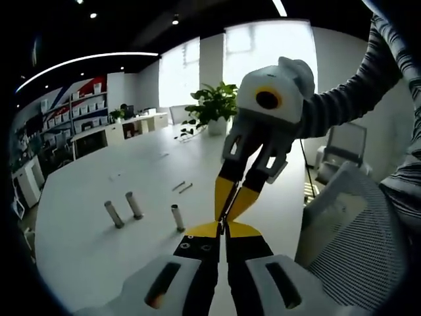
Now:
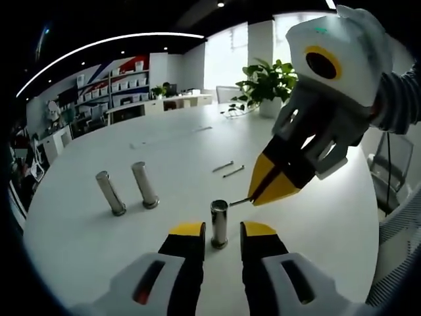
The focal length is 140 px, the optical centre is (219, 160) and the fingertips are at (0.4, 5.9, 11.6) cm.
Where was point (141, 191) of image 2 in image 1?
[132, 209]
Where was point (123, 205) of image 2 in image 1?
[122, 220]
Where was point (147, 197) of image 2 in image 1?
[137, 212]
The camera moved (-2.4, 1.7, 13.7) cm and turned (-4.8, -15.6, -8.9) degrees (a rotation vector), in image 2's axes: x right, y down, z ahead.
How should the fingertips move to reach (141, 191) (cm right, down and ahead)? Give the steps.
Same point in image 1: (132, 209)
Lens distortion: too large to triangulate
Depth ≈ 16.2 cm
Right of the camera ≈ -10.3 cm
Down from the camera ≈ 4.1 cm
From the fingertips = (right, down, depth) - fingertips = (-10.3, 4.1, 16.2) - (0.4, 5.9, 11.6) = (-10.7, -1.8, 4.6) cm
Between the fingers? no
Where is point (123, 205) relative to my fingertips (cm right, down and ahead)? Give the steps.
Same point in image 1: (122, 220)
Lens distortion: too large to triangulate
Depth ≈ 16.5 cm
Right of the camera ≈ -14.2 cm
Down from the camera ≈ 6.6 cm
From the fingertips = (right, down, depth) - fingertips = (-14.2, 6.6, 16.5) - (0.4, 5.9, 11.6) = (-14.6, 0.7, 4.9) cm
Between the fingers? no
